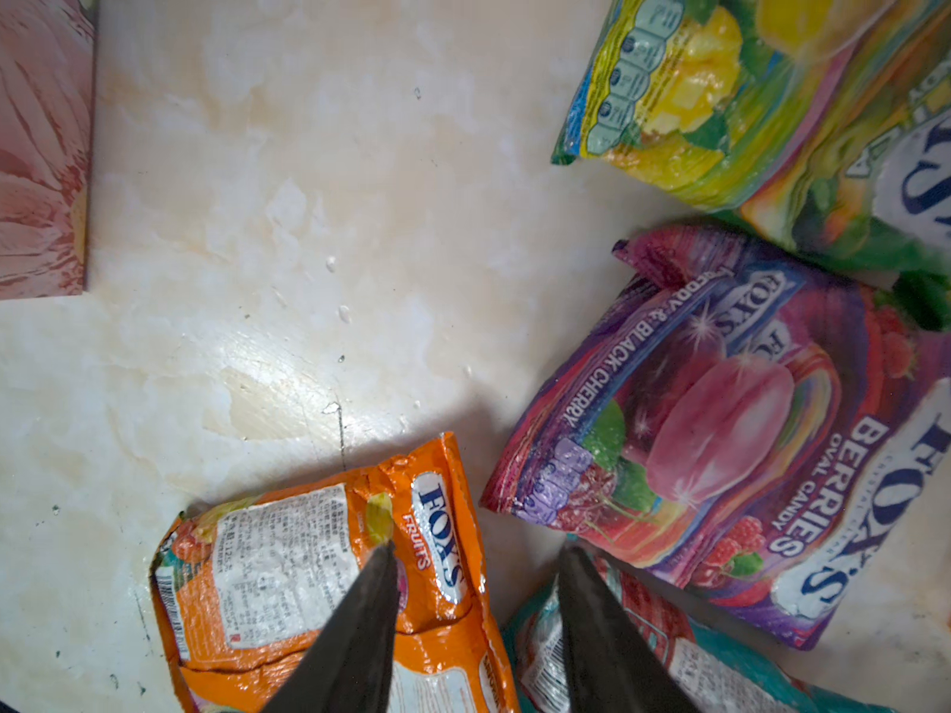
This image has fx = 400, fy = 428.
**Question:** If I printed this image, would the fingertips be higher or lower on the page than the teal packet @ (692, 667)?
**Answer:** Higher.

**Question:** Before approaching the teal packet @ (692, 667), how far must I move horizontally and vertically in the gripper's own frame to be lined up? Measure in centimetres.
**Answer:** Right by 8.3 cm and down by 8.3 cm.

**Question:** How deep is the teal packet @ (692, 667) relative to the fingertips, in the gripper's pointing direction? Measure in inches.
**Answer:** 0.8 in.

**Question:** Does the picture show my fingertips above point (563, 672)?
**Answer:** Yes.

